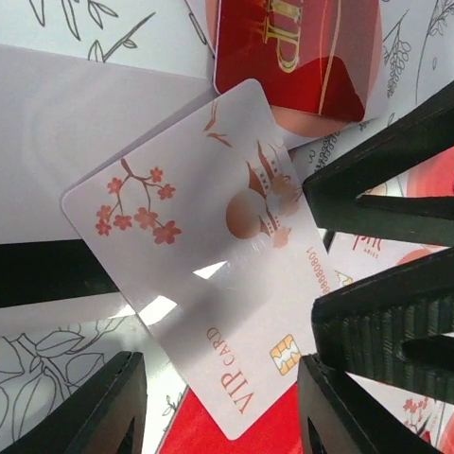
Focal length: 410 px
Input: where's the red VIP card at pixel (x=298, y=44) from the tool tip, lateral vertical and depth
Output: The gripper-frame move from the fingertips to the red VIP card at pixel (x=298, y=44) is 0.019 m right, 0.069 m up and 0.043 m forward.
Input: aligned with the white VIP card at pixel (x=189, y=217) within 0.01 m?
Output: no
Input: Along the approach vector, what's the offset from the TCP to the white VIP card at pixel (x=189, y=217)?
Output: The forward distance from the fingertips along the approach axis to the white VIP card at pixel (x=189, y=217) is 0.018 m.
